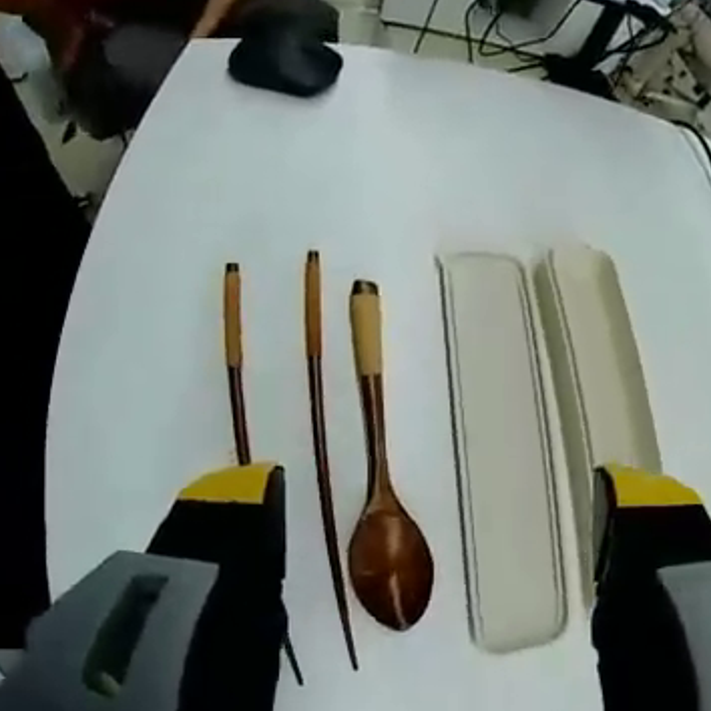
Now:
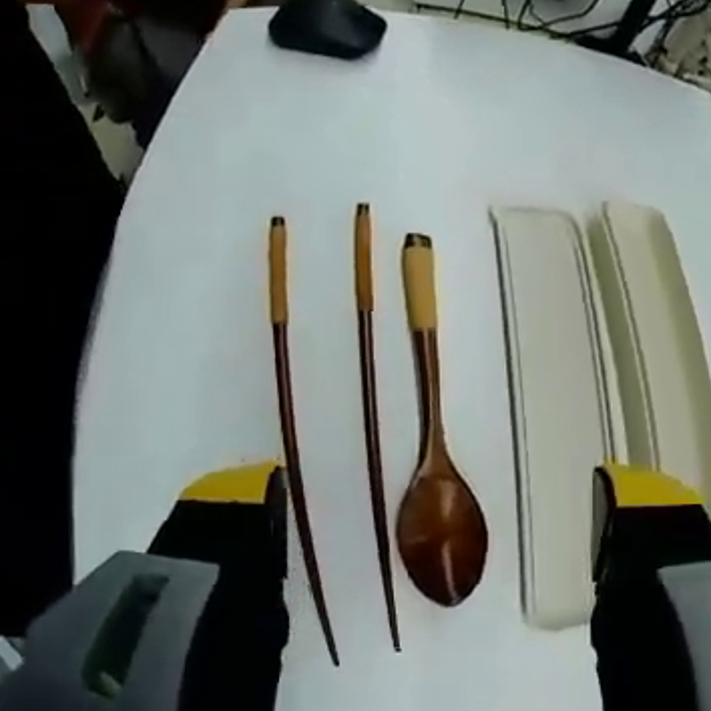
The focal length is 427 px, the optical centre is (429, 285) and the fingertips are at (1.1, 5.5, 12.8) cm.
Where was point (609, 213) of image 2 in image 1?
[555, 263]
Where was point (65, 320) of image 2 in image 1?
[43, 338]
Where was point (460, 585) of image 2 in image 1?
[409, 613]
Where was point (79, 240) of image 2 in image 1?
[50, 265]
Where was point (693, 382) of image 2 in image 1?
[636, 423]
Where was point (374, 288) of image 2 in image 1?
[323, 334]
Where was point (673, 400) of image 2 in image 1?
[615, 440]
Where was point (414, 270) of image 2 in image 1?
[362, 316]
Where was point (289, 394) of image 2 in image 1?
[245, 434]
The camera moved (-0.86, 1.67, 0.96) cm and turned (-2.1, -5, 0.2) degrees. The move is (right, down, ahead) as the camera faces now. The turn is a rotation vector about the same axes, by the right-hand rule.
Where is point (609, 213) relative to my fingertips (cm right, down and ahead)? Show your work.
Match in image 1: (555, 263)
Lens distortion: too large to triangulate
Estimated depth ~ 24.7 cm
Right of the camera ~ 11.3 cm
Down from the camera ~ -4.5 cm
From the fingertips = (right, down, depth) - fingertips = (11.3, -4.5, 24.7) - (1.1, 5.5, 12.8) = (10.2, -10.0, 11.9) cm
Is that point where the fingertips would close? no
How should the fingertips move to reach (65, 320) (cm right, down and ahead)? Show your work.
Match in image 1: (43, 338)
Lens distortion: too large to triangulate
Estimated depth ~ 16.1 cm
Right of the camera ~ -19.0 cm
Down from the camera ~ 1.8 cm
From the fingertips = (right, down, depth) - fingertips = (-19.0, 1.8, 16.1) - (1.1, 5.5, 12.8) = (-20.1, -3.7, 3.3) cm
Is that point where the fingertips would close? no
